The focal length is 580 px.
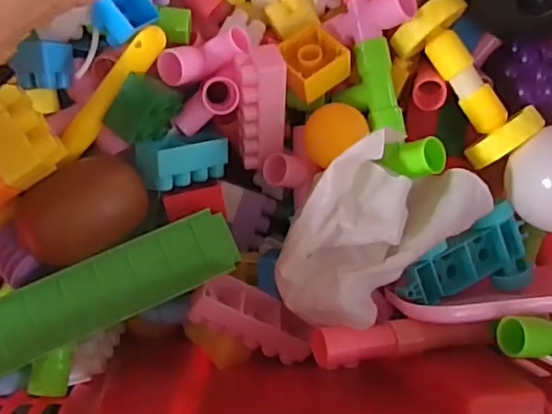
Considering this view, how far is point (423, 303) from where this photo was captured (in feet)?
1.024

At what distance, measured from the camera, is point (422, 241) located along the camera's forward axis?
11.43 inches

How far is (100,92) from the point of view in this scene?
301 millimetres

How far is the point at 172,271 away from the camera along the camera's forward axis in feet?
0.995

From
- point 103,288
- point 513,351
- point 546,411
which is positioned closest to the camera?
point 546,411

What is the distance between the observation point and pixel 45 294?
29.0 centimetres

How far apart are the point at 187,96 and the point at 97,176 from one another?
6.5 cm

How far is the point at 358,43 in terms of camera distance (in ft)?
1.054

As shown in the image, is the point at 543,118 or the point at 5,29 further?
the point at 543,118

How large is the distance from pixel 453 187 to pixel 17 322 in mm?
230

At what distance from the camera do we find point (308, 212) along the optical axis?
288 mm

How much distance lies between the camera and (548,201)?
0.309 metres

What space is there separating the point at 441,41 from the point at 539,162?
86mm

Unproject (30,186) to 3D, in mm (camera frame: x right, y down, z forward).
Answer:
(-119, -10, 283)

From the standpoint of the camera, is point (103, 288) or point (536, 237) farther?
point (536, 237)

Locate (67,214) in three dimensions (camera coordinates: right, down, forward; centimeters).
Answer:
(-10.4, 0.4, 29.0)

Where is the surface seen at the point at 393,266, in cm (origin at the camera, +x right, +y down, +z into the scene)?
(5.8, 3.0, 28.7)

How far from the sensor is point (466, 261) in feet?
1.083

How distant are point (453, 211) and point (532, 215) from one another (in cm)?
5.3

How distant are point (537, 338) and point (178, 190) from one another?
0.192 m

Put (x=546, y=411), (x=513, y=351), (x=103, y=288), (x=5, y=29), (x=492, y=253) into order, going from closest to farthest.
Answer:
(x=5, y=29) → (x=546, y=411) → (x=513, y=351) → (x=103, y=288) → (x=492, y=253)

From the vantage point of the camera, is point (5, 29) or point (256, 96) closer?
point (5, 29)

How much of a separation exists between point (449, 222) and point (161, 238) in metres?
0.149
